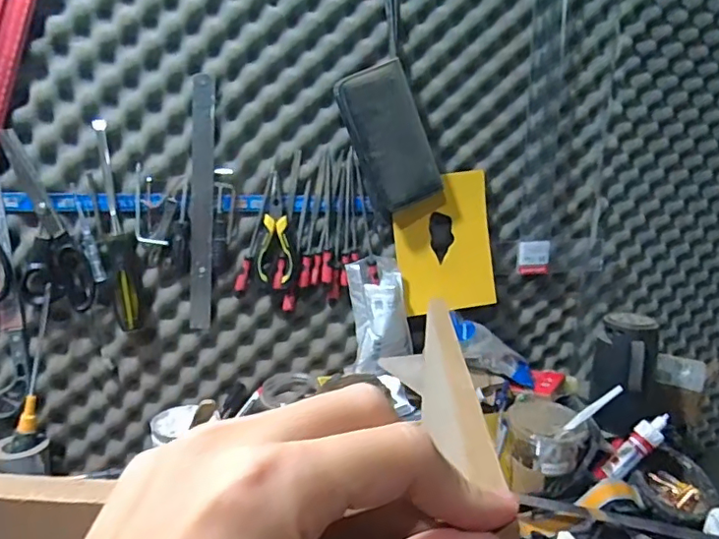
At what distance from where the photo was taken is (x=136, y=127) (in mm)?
689

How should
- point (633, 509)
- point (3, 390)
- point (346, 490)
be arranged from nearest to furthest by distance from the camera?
point (346, 490)
point (633, 509)
point (3, 390)

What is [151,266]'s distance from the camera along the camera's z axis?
2.366 feet

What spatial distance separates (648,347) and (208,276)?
574mm

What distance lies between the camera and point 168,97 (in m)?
0.692

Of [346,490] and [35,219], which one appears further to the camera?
[35,219]

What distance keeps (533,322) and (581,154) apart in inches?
10.72

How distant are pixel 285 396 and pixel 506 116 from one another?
51.1cm

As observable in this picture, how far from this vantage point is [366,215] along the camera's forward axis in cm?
77.7

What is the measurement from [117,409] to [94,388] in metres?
0.043

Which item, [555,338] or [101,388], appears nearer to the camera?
[101,388]

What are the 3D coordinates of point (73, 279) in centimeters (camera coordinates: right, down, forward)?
(-35.9, 1.3, 69.6)

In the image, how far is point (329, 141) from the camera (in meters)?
0.743

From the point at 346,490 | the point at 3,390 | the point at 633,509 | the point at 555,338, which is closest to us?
the point at 346,490

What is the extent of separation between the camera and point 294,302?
2.546 feet

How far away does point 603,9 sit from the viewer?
2.625 ft

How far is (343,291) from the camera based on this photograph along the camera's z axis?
0.788m

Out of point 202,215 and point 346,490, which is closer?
point 346,490

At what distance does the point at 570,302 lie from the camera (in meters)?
0.906

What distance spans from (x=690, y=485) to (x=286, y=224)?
611 mm

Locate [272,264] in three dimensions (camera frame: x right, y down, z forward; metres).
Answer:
(-0.119, -0.007, 0.758)

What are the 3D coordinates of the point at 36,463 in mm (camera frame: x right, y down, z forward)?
(-390, 235, 672)

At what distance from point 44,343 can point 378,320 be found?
1.385 feet
